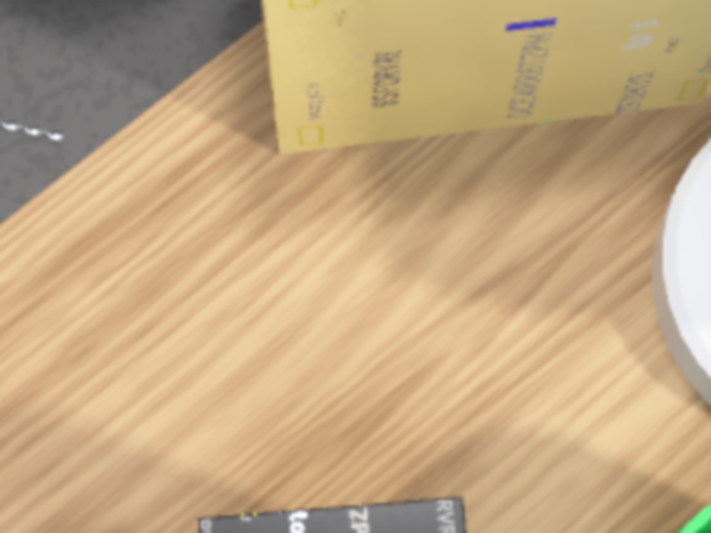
<question>Give the depth of the point at (11, 360) relative to the camera. Tell me briefly.</question>
<answer>About 0.742 m from the camera.</answer>
<question>Depth check: which is nearer the camera, the point at (252, 81) or the point at (300, 46)? Tell me briefly.</question>
<answer>The point at (300, 46).</answer>
<question>How much distance separates the camera from the point at (375, 94)? Tell me briefly.</question>
<answer>About 0.709 m.</answer>
<question>please estimate depth for the point at (54, 137)
Tell me briefly.</question>
<answer>About 0.760 m from the camera.</answer>
<question>How far is the point at (79, 506) from the point at (300, 46)? Tell me briefly.</question>
<answer>~0.184 m</answer>
<question>Compute the depth of the point at (350, 79) in camera coordinates. Answer in a sentence.</question>
<answer>The camera is 0.691 m from the point at (350, 79).</answer>
<question>Please tell me the depth of the point at (79, 506) as seen from the camera. Tell me briefly.</question>
<answer>0.730 m from the camera.</answer>
<question>Now find how far the point at (350, 79) is from the point at (375, 94). Tell me briefly.</question>
<answer>About 0.020 m apart.</answer>
